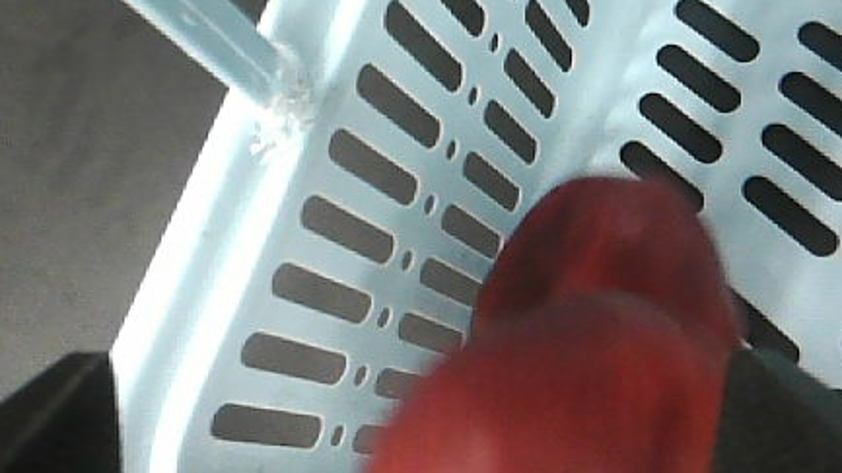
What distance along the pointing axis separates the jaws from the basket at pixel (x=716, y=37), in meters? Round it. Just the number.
0.21
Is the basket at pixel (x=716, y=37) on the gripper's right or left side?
right
